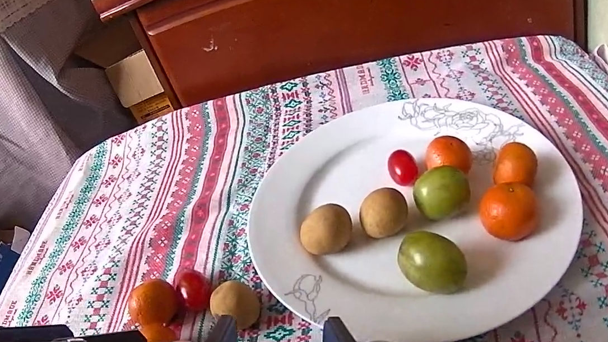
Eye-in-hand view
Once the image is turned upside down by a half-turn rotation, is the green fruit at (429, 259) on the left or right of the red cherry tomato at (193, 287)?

Left

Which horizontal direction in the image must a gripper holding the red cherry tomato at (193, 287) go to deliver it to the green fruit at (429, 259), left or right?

Right

